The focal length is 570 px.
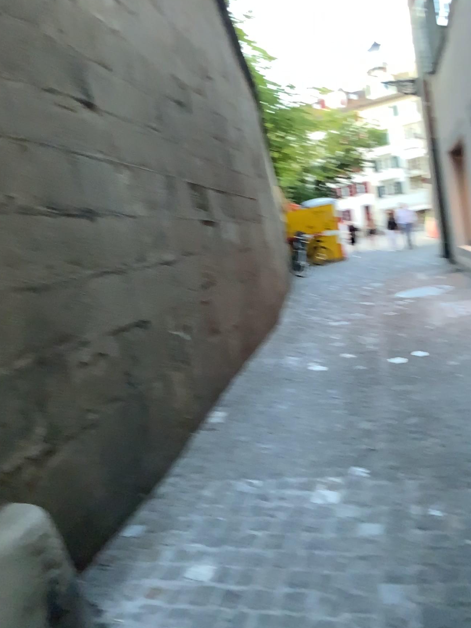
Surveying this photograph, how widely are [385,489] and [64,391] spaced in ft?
4.81

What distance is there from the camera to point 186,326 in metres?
3.46

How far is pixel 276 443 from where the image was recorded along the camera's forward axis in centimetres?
329

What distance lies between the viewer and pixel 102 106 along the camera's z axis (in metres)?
2.95

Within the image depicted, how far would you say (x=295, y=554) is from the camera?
2.22 metres

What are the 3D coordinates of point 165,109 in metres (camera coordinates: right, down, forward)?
(-0.46, -1.34, 3.72)

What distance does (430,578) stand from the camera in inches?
76.7

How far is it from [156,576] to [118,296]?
1.25m

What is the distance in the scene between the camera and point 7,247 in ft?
7.62

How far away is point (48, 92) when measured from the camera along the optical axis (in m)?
2.61

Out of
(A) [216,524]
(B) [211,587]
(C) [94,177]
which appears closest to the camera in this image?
(B) [211,587]

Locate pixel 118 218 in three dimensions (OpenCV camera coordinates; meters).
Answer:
(-0.59, -0.49, 2.89)

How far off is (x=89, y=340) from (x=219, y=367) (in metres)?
1.64

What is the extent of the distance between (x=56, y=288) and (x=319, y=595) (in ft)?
5.18

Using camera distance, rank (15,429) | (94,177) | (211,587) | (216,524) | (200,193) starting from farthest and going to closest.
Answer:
(200,193) > (94,177) > (216,524) > (15,429) > (211,587)

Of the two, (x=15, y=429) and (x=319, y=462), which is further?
(x=319, y=462)

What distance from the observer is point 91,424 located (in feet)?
8.34

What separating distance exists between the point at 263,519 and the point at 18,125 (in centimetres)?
197

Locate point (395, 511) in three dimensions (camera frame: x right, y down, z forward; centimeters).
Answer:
(66, 81, 239)

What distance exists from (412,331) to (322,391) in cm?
135

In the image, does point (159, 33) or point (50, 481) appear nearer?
point (50, 481)

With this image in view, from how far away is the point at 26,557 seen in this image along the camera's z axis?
1822mm

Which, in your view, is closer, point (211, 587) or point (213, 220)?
point (211, 587)
